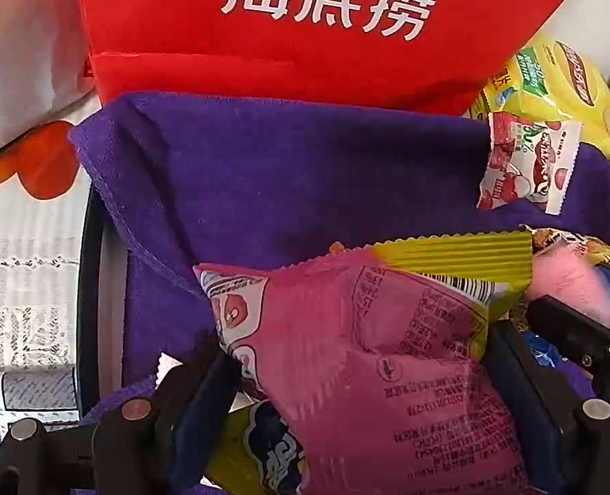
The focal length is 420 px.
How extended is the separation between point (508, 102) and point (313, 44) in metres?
0.147

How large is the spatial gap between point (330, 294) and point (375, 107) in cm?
15.6

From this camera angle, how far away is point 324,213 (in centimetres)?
21.5

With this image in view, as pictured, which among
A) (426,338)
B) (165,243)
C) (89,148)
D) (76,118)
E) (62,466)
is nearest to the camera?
(62,466)

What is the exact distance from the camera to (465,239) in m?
0.108

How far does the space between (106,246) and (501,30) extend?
0.215 m

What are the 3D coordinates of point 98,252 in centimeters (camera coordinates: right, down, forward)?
(-8.9, 0.3, 16.4)

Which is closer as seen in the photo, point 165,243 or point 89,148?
point 89,148

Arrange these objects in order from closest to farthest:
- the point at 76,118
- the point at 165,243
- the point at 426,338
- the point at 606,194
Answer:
the point at 426,338, the point at 165,243, the point at 76,118, the point at 606,194

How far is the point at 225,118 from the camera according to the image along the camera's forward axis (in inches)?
7.69

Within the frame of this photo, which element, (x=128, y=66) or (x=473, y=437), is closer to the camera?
(x=473, y=437)

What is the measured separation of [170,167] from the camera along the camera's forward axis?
200mm

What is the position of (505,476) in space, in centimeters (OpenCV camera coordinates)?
(4.2, 5.2, 7.5)

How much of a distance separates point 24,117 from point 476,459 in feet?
0.813

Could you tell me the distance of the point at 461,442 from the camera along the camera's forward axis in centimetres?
8.0

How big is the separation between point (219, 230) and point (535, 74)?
9.40 inches

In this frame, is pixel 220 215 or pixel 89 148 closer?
pixel 89 148

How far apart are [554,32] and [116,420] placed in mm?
428

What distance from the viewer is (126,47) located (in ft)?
0.561

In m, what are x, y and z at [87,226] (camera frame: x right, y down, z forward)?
(-0.091, -0.007, 0.157)

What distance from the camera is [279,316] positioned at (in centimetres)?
10.0

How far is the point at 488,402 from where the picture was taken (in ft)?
0.283

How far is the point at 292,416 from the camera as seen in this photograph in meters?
0.087
